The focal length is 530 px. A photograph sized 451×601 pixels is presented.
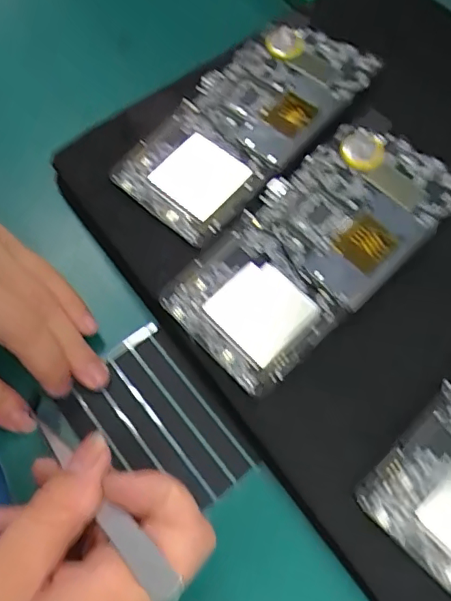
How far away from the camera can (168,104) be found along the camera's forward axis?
1.079 ft

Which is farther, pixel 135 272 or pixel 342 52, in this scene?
pixel 342 52

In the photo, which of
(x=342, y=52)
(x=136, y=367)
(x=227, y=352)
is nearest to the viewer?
(x=227, y=352)

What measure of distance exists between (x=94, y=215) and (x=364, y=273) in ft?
0.492

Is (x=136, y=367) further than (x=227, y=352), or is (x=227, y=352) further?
(x=136, y=367)

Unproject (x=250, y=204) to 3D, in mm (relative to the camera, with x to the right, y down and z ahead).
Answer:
(13, -51, 284)

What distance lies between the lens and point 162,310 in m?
0.270

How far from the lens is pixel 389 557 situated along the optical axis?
220 millimetres

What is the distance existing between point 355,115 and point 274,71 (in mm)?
60

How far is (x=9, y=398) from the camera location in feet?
0.840

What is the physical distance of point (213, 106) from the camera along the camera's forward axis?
31.7cm

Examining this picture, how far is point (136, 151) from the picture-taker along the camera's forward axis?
0.307 metres

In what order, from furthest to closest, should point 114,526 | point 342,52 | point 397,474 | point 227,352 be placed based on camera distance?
point 342,52, point 227,352, point 397,474, point 114,526

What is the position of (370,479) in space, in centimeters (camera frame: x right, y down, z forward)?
(6.3, 7.7, 22.9)

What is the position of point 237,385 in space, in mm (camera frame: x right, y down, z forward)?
(6, 40, 249)

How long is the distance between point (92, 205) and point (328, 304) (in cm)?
14.2

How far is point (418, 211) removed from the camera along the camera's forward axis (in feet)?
0.882

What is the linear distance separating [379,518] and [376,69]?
0.241 m

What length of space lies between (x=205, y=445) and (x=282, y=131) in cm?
17.5

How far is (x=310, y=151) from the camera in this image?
0.951ft

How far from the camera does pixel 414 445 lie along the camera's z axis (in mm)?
230

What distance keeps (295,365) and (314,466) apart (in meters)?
0.045

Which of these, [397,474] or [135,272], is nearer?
[397,474]
